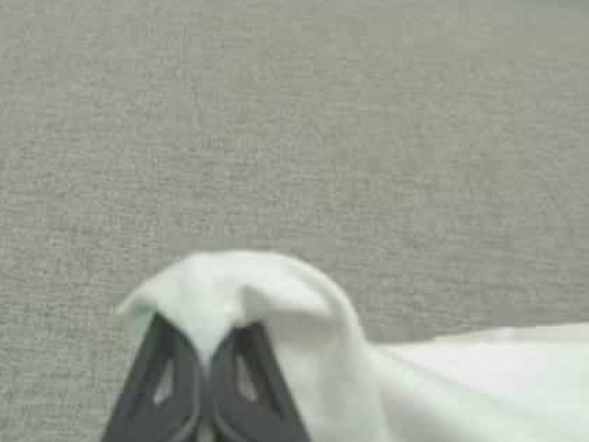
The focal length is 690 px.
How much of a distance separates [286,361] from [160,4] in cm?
28.6

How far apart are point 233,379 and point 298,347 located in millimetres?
14

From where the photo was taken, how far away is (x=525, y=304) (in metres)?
0.220

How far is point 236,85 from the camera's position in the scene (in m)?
0.286

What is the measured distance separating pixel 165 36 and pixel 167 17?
2.4 centimetres

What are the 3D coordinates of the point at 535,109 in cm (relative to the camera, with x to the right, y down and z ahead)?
(10.0, -4.7, 31.2)

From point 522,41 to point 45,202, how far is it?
0.877 ft

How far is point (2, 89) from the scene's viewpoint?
257 mm

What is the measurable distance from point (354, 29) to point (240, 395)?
29.8cm

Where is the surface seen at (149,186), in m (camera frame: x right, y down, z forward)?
(-0.050, -0.012, 0.228)

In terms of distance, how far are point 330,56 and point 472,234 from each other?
0.121m

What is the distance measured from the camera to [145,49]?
0.982 feet

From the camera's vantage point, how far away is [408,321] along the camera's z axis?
0.675ft

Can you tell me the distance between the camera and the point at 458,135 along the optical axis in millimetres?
285

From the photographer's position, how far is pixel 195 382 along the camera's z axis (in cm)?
8.1

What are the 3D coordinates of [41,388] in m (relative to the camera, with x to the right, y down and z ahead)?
(-0.065, 0.043, 0.165)

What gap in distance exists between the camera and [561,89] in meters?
0.332

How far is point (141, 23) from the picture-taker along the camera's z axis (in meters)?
0.320
